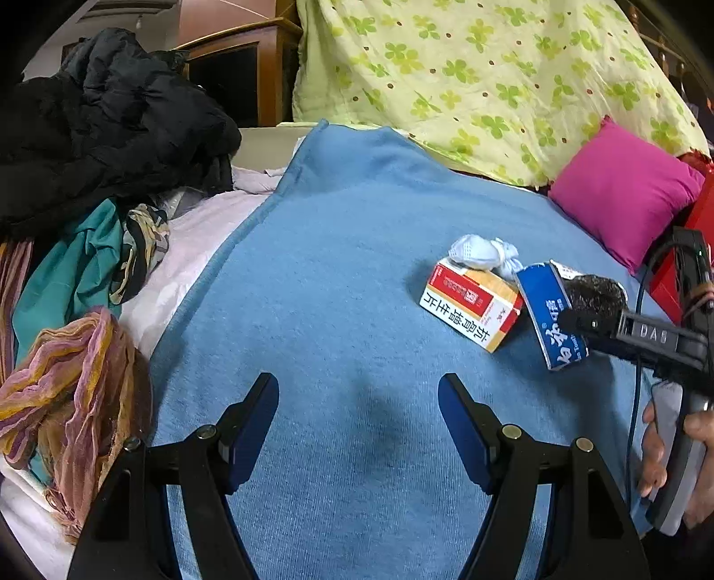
Let me know the depth of the blue blanket at (335, 268).
=> The range from the camera to the blue blanket at (335, 268) is 28.1 centimeters.
What distance is the spot at (296, 223) from the camera at?
=> The z-distance from the camera to the spot at (296, 223) is 35.1 centimeters.
how far away is the blue blanket at (335, 268) from the spot at (328, 74)
=> Measured point to point, the spot at (328, 74) and the blue blanket at (335, 268) are 85.6 centimeters apart.
Which object has the greater depth, the spot at (230, 338) or the spot at (345, 142)?
=> Comparing the spot at (345, 142) and the spot at (230, 338), the more distant object is the spot at (345, 142).
